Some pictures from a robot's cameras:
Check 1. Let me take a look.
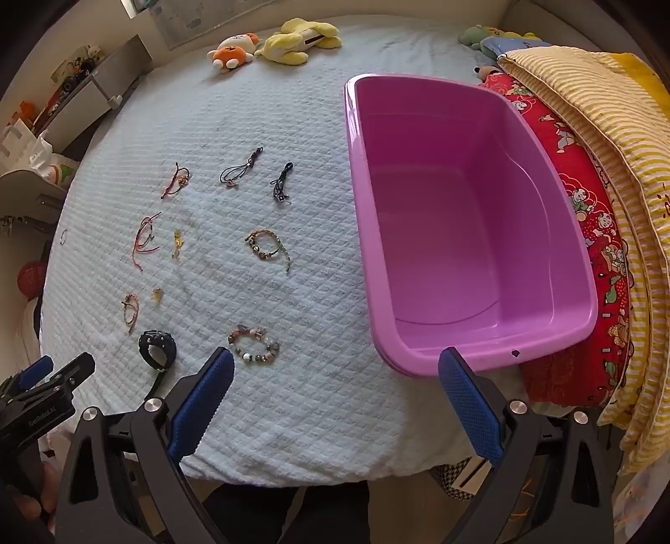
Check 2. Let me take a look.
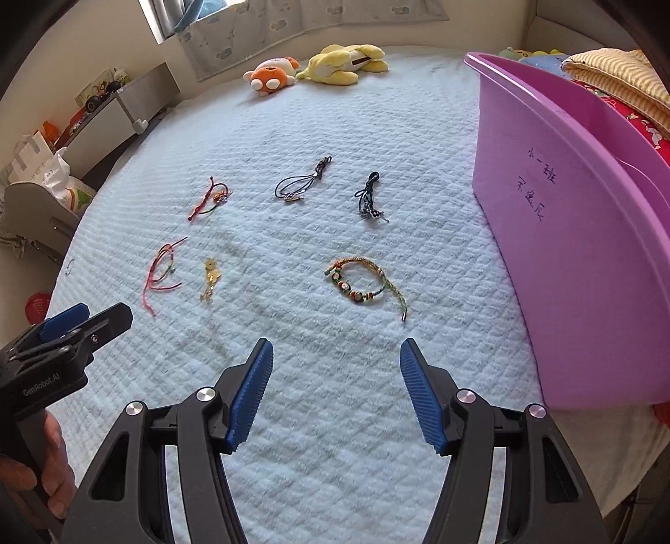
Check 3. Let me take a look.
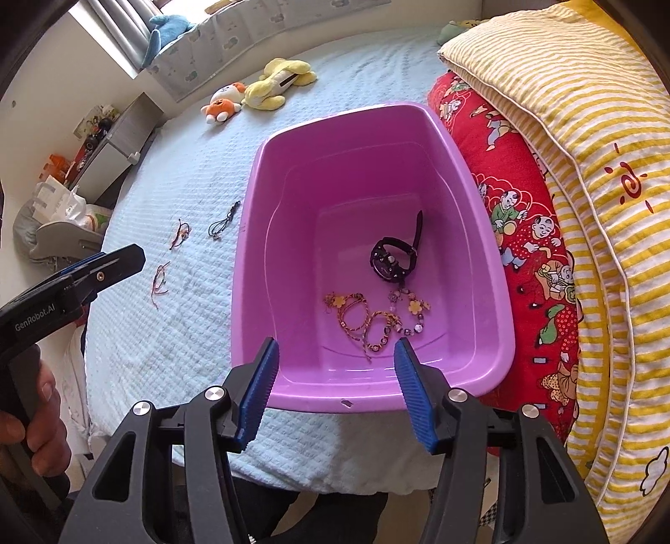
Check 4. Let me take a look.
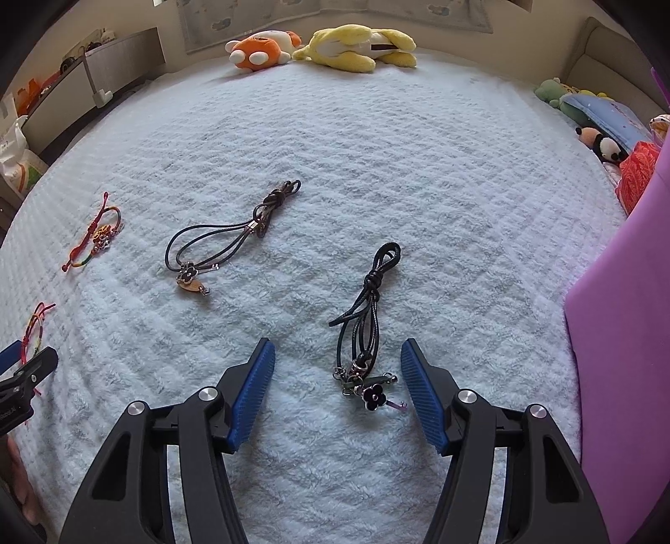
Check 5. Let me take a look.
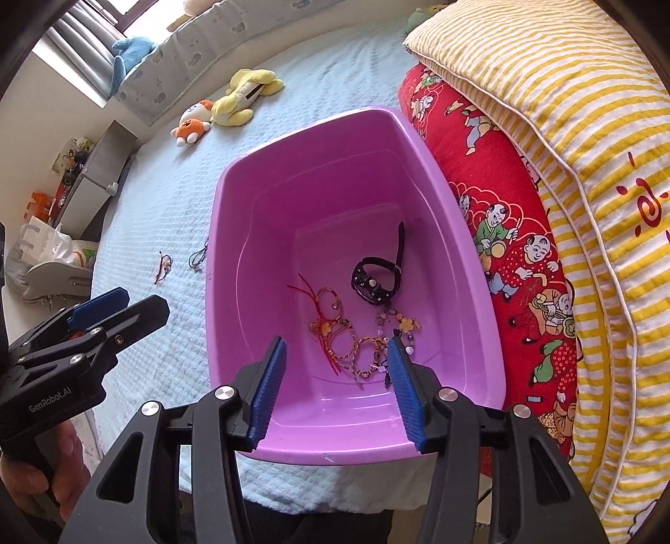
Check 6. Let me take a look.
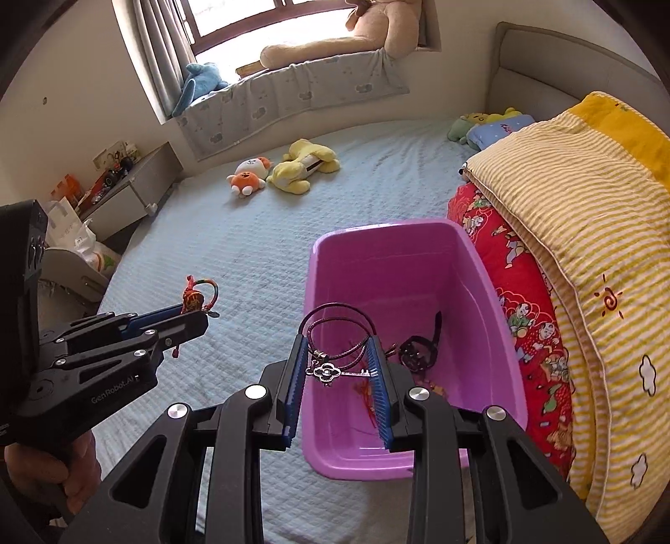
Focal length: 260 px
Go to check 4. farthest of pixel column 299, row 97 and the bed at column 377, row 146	Pixel column 299, row 97.
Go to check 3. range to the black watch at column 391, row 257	355 millimeters.
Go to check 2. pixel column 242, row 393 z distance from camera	81 millimeters.
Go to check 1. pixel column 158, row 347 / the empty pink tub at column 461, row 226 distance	560 millimeters.
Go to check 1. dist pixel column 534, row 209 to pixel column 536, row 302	123 millimeters.
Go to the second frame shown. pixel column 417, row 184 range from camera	311 millimeters.
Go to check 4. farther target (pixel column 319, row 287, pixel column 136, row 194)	Pixel column 136, row 194.
